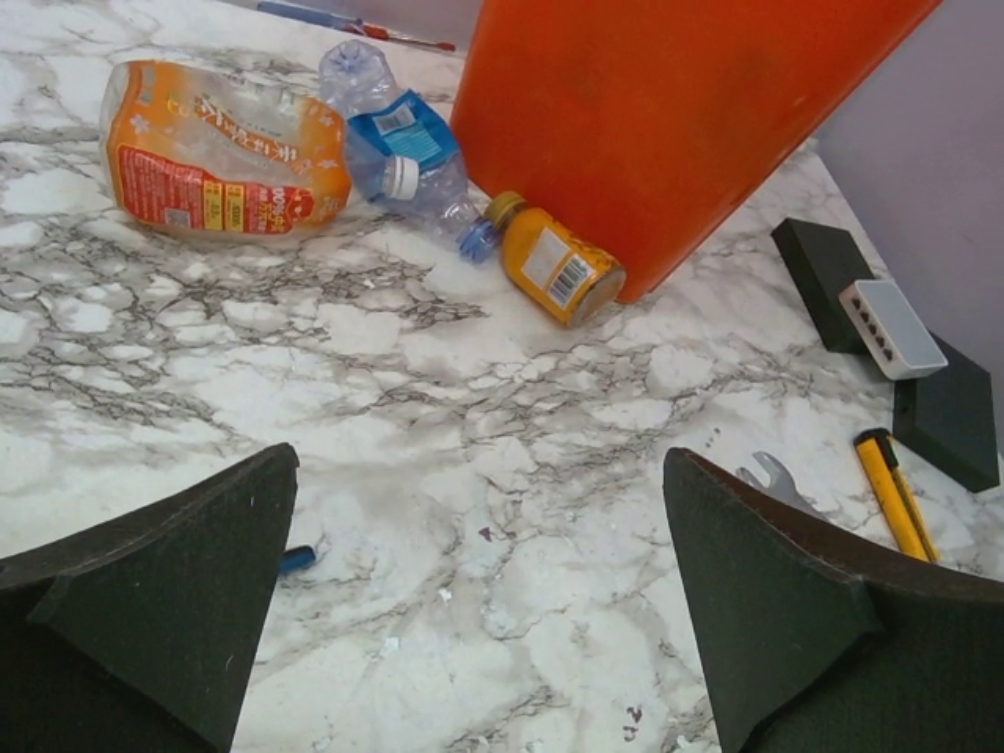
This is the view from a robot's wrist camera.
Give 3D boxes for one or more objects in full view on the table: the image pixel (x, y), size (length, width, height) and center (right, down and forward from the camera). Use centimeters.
- orange bottle: [567, 275], [12.1, 4.6, 6.6], [2.8, -9.0, 47.5] cm

